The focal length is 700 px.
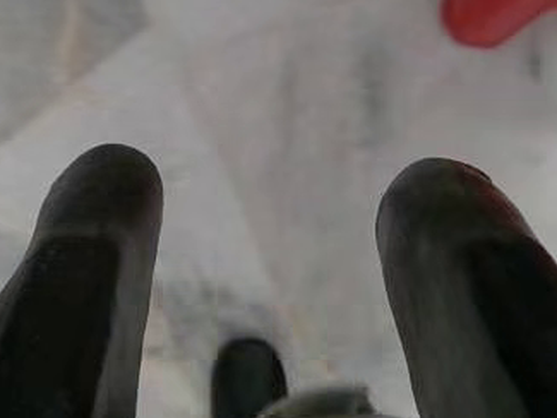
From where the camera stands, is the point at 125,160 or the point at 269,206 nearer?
the point at 125,160

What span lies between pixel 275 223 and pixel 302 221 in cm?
2.6

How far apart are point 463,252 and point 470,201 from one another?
0.041 feet

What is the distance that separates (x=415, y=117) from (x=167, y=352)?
331 millimetres

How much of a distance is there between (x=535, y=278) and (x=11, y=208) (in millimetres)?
651

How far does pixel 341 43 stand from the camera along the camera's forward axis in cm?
69.7

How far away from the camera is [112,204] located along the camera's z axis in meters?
0.086

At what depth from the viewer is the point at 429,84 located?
0.700 meters

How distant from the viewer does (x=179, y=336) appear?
2.148 feet

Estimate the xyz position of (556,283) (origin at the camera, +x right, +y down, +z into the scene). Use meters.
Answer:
(0.028, 0.007, 0.072)

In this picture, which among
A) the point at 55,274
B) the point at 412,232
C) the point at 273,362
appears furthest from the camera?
the point at 273,362

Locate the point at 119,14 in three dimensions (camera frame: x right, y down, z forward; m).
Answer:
(-0.160, -0.196, 0.678)

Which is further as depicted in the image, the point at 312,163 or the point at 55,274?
the point at 312,163

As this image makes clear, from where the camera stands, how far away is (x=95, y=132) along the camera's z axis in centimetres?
66.5

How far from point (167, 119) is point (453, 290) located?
0.615 meters

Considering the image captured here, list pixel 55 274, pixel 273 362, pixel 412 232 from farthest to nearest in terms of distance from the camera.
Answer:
pixel 273 362, pixel 412 232, pixel 55 274

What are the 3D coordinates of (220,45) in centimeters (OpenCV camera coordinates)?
(-5.8, -16.4, 68.4)

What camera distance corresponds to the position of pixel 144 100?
2.203 ft

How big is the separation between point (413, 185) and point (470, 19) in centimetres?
63.5

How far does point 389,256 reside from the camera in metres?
0.104

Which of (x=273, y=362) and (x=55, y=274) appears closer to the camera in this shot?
(x=55, y=274)

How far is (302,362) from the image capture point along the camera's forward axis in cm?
66.0

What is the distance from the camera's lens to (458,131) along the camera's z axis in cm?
69.7
